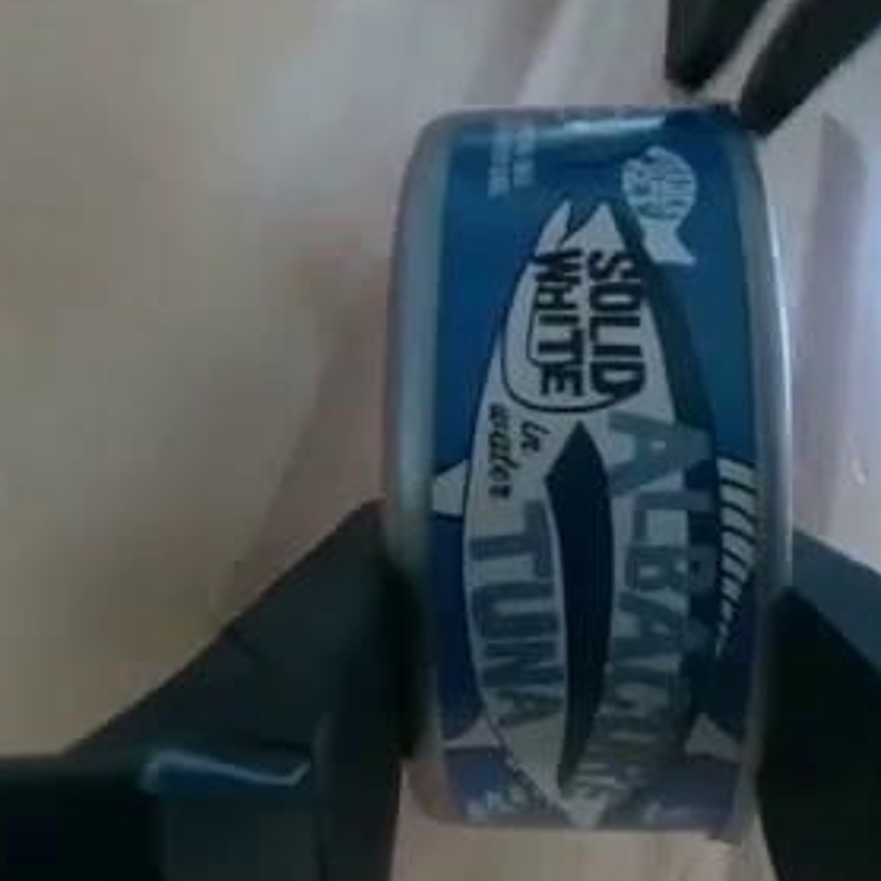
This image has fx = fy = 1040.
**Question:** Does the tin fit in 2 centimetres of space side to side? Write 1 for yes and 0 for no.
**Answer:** 0

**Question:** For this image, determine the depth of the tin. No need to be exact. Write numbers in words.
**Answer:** nine centimetres

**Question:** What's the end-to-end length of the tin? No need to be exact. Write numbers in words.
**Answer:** seven centimetres

